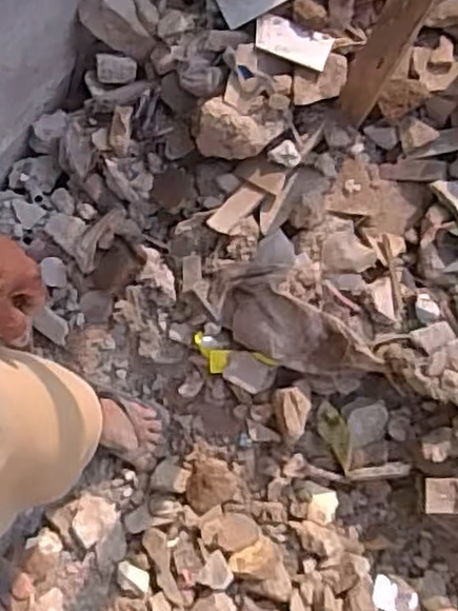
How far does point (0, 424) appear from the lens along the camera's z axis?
61.4cm

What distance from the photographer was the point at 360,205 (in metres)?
1.27

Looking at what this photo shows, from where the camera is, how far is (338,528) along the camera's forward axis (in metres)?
1.31

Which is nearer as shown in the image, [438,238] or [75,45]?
[438,238]

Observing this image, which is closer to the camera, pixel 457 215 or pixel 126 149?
pixel 457 215

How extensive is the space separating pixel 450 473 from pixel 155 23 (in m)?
0.93

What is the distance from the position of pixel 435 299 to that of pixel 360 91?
0.37m

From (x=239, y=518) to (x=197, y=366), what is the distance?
10.70 inches

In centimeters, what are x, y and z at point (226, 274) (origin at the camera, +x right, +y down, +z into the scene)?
(-0.7, -5.9, 126.3)

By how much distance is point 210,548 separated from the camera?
52.15 inches

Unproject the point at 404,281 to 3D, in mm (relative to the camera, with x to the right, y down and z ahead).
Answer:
(285, -46, 1230)

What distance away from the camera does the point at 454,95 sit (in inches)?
49.29

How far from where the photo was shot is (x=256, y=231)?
125.0cm

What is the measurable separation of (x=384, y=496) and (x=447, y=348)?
31.1 cm

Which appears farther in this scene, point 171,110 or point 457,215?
point 171,110

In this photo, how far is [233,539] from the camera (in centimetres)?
132.3

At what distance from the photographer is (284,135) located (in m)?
1.25

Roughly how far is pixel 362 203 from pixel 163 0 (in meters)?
0.59

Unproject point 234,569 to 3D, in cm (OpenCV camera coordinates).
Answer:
(0.1, 43.9, 129.7)

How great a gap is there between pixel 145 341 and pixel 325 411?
1.125ft

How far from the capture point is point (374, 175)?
1285mm
